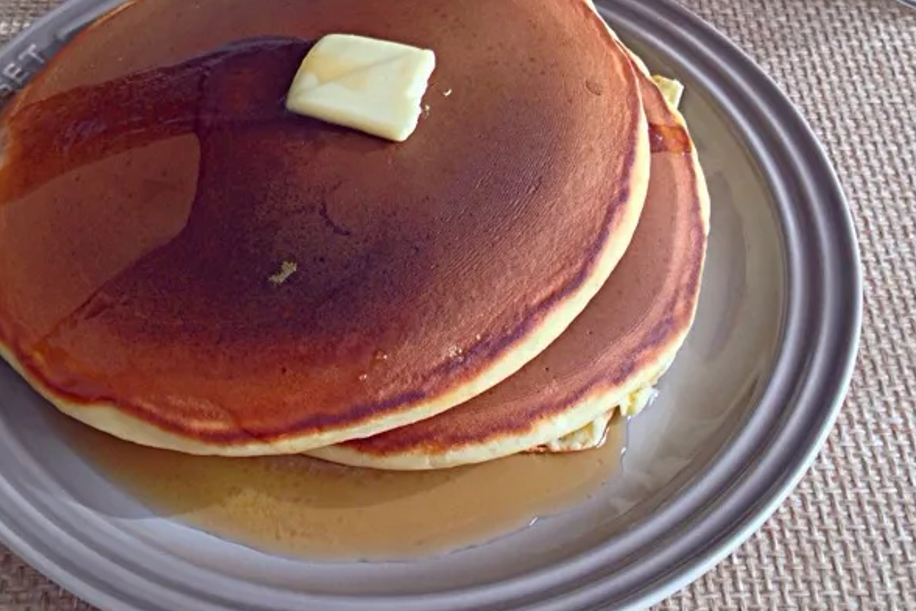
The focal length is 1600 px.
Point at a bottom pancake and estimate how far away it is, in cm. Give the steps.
Location: (592, 340)
Edge pixels: (443, 468), (704, 184)
Span in pixels = sqrt((704 - 443)^2 + (468 - 184)^2) = 386 px
Actual span ≈ 9.0 cm
Depth = focal length * actual span / span in pixels = 1600 * 9.0 / 386 = 37.3 cm
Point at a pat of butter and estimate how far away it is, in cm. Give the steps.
Location: (363, 84)
Edge pixels: (292, 81), (424, 88)
Span in pixels = sqrt((424 - 292)^2 + (88 - 81)^2) = 132 px
Actual span ≈ 3.2 cm
Depth = focal length * actual span / span in pixels = 1600 * 3.2 / 132 = 38.8 cm
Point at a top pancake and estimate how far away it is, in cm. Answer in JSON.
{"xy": [296, 212], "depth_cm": 37.3}
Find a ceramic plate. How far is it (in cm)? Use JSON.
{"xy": [503, 579], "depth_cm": 34.8}
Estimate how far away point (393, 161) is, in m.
0.38
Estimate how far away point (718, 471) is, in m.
0.36
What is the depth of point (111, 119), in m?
0.40
